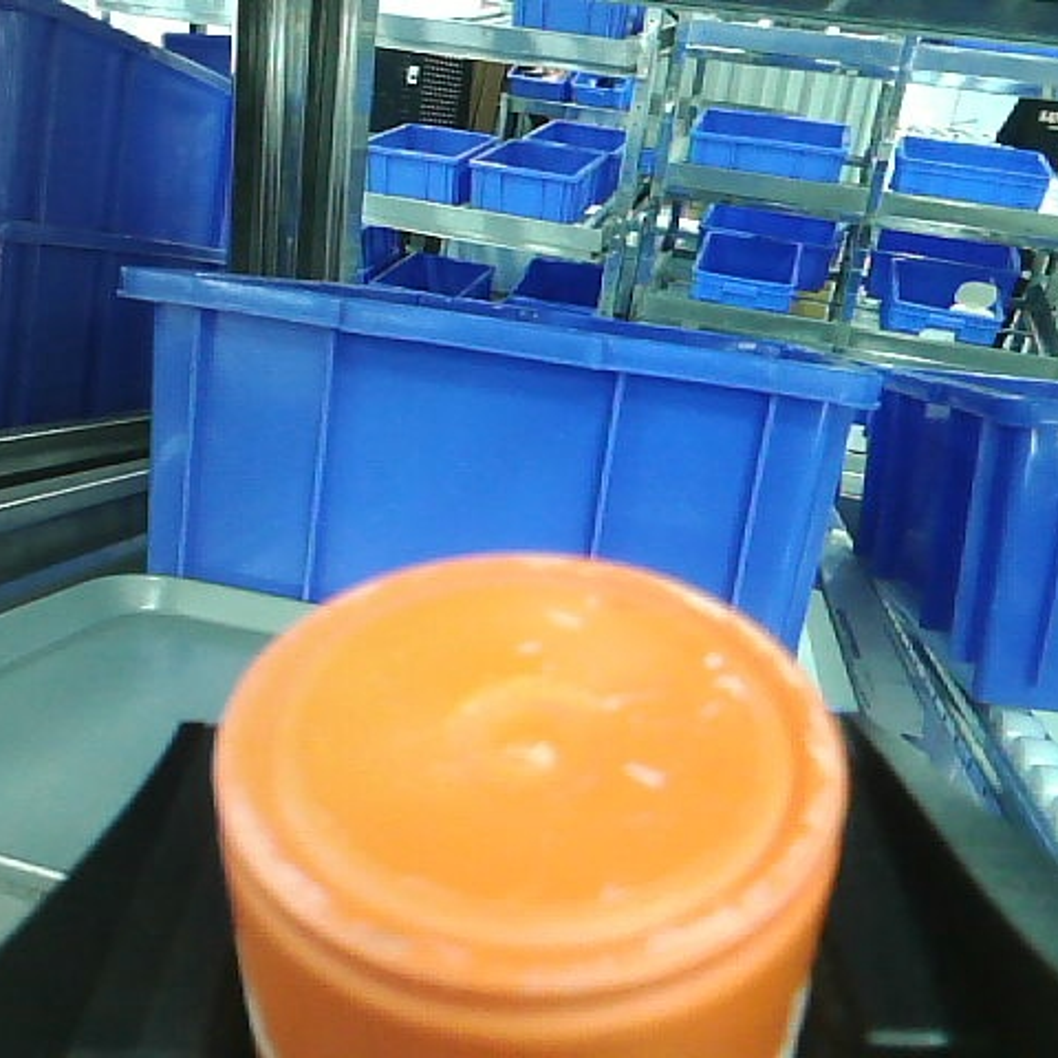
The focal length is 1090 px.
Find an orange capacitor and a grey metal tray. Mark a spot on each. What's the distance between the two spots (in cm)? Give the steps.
Orange capacitor: pixel (530, 761), depth ~ 8.0 cm
Grey metal tray: pixel (1, 706), depth ~ 42.5 cm
Difference across the image ~ 20.8 cm
Depth difference = 42.5 - 8.0 = 34.5 cm
Straight-line distance = sqrt(difference across the image**2 + depth difference**2) = sqrt(20.8**2 + 34.5**2) = 40.3 cm
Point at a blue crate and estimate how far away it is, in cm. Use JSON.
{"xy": [463, 441], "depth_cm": 52.0}
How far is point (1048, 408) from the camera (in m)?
0.574
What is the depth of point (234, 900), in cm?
8.0
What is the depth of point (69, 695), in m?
0.444
